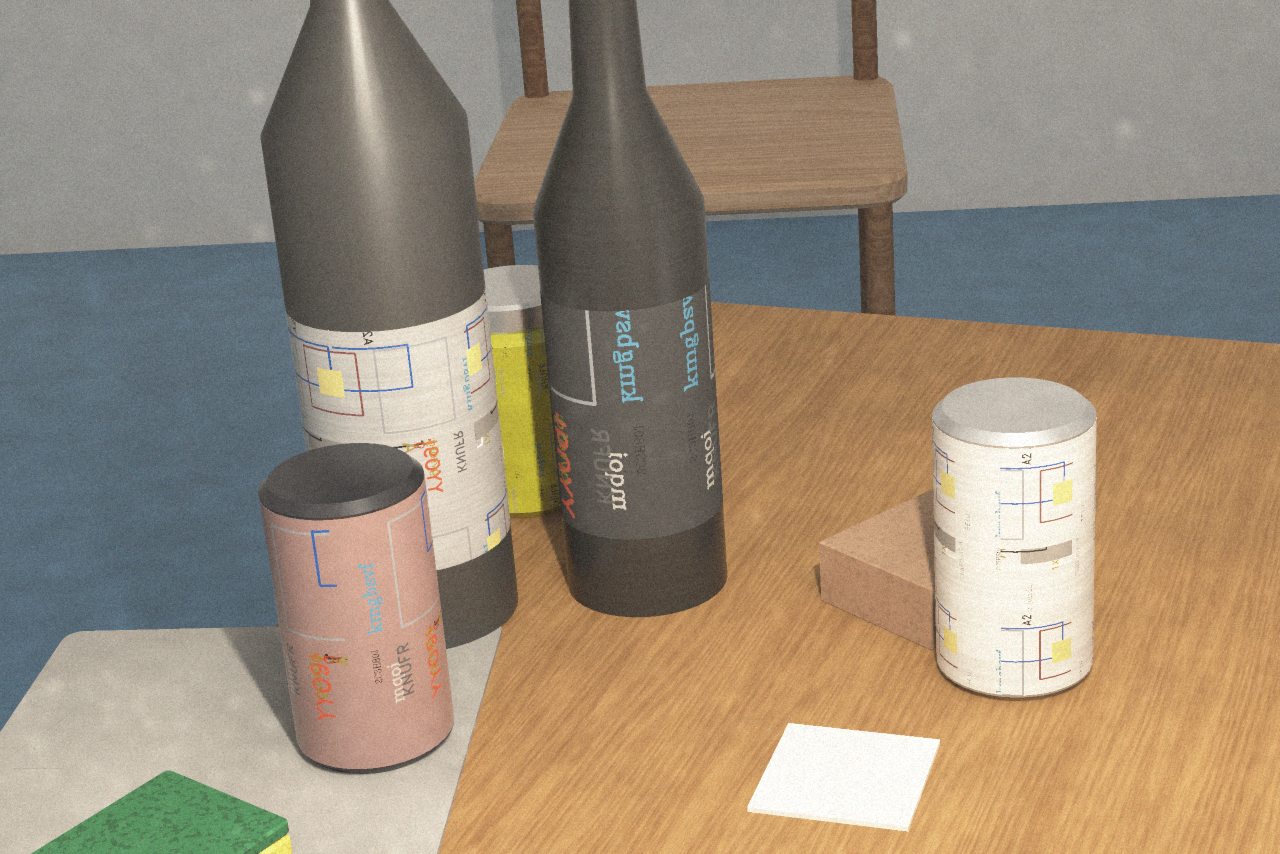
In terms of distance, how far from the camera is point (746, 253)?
331.6cm

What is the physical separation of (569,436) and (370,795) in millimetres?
193

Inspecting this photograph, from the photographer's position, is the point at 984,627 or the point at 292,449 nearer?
the point at 984,627

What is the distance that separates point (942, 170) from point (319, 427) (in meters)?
2.602

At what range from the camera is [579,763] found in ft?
2.843

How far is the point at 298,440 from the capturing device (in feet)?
9.044

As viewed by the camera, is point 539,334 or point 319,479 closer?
point 319,479

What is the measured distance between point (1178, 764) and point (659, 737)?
208 millimetres

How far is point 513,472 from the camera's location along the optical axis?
106.7 cm

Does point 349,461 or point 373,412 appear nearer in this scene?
point 349,461

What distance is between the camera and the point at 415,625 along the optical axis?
2.783 feet

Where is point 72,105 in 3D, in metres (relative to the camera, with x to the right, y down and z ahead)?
(-0.927, -0.525, 3.474)

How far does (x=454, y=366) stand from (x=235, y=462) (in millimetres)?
1844

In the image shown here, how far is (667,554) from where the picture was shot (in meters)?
0.966

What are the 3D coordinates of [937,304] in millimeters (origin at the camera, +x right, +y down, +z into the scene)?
(427, -176, 3049)

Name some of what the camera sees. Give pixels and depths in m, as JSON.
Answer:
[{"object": "can", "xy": [358, 606], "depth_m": 0.832}]

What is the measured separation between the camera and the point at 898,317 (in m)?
1.309

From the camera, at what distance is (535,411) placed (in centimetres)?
105.5
